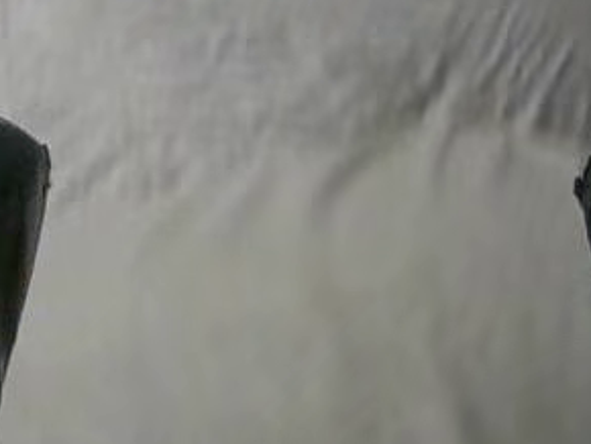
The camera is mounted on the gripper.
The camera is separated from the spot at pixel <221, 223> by 42.4 centimetres.
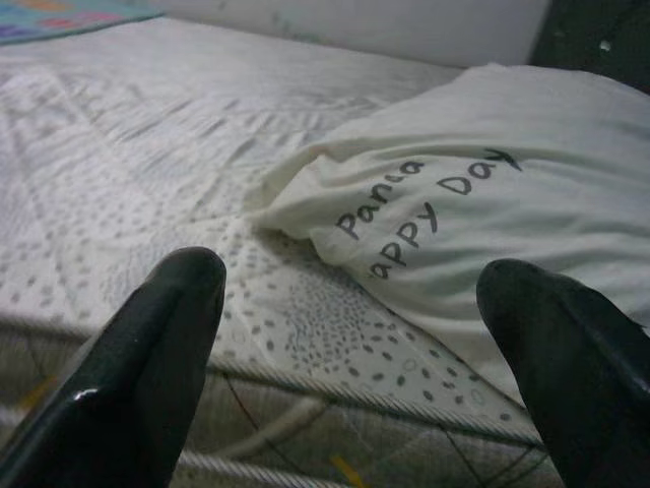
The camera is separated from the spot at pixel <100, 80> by 75.8 centimetres.
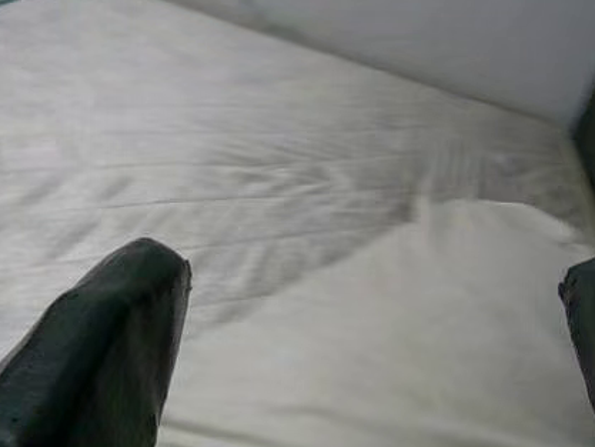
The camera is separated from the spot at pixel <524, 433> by 39.5 centimetres.
